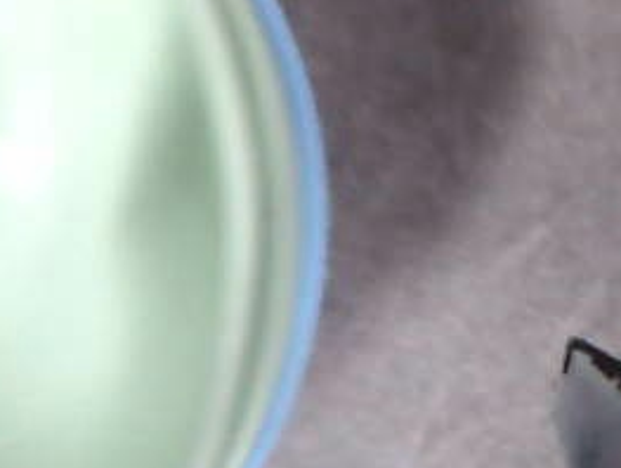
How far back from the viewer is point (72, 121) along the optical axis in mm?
192

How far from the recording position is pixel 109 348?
0.191 meters

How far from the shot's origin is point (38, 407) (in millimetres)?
191

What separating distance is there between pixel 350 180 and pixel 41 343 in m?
0.065

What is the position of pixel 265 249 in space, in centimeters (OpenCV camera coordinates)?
(-0.6, 0.2, 15.3)

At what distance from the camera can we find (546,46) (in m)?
0.191

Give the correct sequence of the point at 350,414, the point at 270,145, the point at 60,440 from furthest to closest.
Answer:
the point at 350,414 → the point at 60,440 → the point at 270,145

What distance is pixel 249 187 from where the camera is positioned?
5.98 inches

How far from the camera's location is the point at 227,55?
15.1 cm

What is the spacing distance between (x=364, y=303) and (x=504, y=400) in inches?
1.19

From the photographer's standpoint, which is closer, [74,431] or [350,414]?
[74,431]

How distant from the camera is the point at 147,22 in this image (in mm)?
176

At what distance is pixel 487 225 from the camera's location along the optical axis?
0.645ft

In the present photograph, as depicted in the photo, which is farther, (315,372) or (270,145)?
(315,372)

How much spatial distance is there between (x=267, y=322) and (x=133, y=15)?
6.1cm

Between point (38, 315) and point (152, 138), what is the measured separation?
41 millimetres

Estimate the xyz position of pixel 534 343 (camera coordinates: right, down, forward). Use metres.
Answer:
(0.040, 0.020, 0.197)

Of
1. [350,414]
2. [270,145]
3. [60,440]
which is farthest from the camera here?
[350,414]

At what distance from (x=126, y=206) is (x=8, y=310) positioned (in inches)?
1.21

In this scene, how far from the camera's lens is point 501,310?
19.8 centimetres

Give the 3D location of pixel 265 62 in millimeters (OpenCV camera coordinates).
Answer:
(-6, -25, 153)

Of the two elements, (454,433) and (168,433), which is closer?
(168,433)
